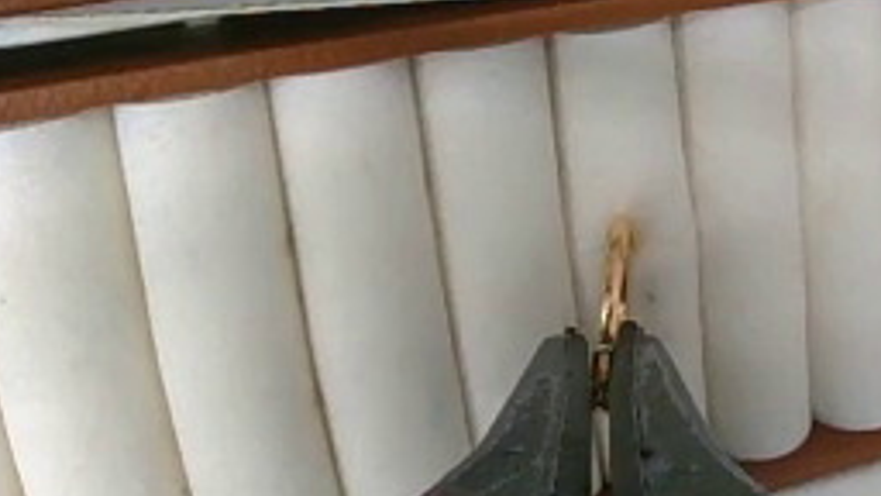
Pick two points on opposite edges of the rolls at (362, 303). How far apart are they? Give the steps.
Physical size: about 1.4 cm
Edges: (308, 313), (441, 290)
Apparent size = sqrt((441 - 308)^2 + (313 - 290)^2) = 135 px
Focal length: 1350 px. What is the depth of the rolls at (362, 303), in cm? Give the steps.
Distance from the camera = focal length * physical size / apparent size = 1350 * 1.4 / 135 = 14.0 cm
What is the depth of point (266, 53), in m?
0.13
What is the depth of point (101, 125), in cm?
12.9
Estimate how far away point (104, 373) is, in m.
0.13
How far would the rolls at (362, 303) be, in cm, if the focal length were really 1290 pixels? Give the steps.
Distance from the camera = focal length * physical size / apparent size = 1290 * 1.4 / 135 = 13.4 cm
